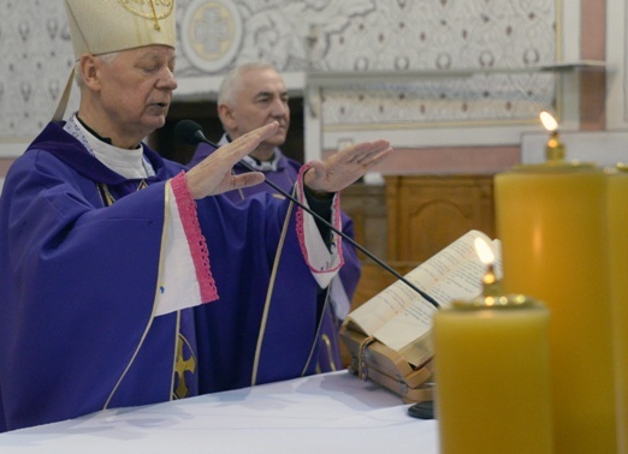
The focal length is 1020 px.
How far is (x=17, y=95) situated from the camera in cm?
852

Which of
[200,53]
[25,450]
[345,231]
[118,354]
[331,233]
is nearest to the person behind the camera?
[25,450]

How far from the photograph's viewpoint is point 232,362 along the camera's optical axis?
2672 mm

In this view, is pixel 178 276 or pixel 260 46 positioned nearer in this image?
pixel 178 276

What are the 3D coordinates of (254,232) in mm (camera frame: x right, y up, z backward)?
(-155, -14, -2662)

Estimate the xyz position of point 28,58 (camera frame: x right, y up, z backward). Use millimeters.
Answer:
(-2379, 1407, -8453)

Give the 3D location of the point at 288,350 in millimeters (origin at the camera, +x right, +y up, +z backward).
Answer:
(-63, -301, -2504)

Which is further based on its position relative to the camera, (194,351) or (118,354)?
(194,351)

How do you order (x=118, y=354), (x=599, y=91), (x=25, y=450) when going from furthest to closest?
(x=599, y=91) > (x=118, y=354) > (x=25, y=450)

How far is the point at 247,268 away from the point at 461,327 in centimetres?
195

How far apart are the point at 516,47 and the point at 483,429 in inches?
246

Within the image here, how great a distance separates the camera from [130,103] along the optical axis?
2681 millimetres

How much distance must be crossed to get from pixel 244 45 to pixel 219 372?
17.0 feet

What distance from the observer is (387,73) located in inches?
277

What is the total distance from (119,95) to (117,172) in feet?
0.67

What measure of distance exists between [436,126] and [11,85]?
12.3ft

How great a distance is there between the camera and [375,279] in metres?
6.30

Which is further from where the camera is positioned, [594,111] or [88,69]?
[594,111]

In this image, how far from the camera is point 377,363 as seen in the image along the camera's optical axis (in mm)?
2154

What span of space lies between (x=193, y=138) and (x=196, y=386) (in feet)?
2.05

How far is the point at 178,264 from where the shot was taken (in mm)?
2141

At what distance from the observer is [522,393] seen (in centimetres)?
75

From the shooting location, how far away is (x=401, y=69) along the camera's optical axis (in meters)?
7.06
